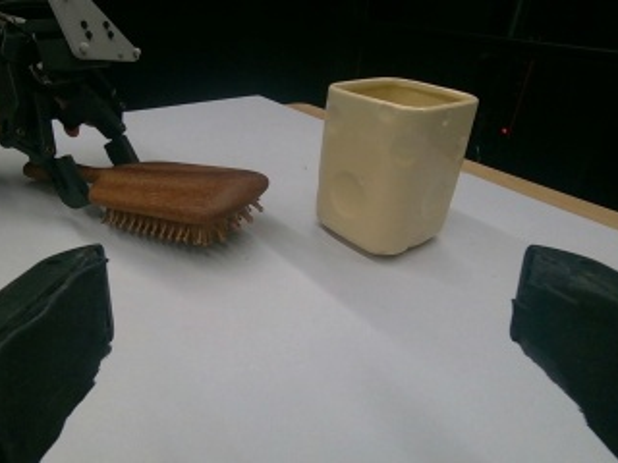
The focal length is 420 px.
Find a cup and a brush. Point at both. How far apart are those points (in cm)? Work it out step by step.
Cup: at (400, 120), depth ~ 24.8 cm
Brush: at (172, 201), depth ~ 27.5 cm
Offset across the image ~ 14.9 cm
Depth offset = 27.5 - 24.8 = 2.7 cm
Total distance = sqrt(offset across the image**2 + depth offset**2) = sqrt(14.9**2 + 2.7**2) = 15.1 cm
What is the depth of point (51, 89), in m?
0.32
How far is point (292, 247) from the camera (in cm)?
31.2
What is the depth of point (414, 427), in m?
0.19
